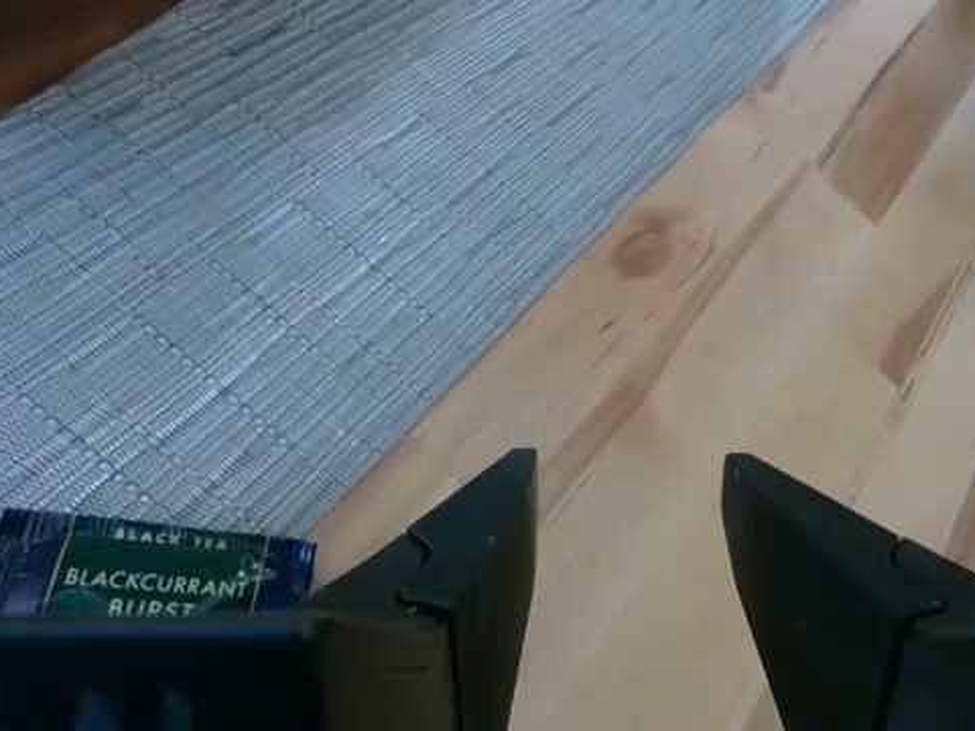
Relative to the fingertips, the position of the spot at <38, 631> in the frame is lower.
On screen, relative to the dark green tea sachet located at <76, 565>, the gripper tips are higher.
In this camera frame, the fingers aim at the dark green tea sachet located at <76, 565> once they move down.
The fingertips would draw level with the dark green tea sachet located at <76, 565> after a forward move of 2.5 cm.
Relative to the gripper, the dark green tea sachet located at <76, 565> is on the left.
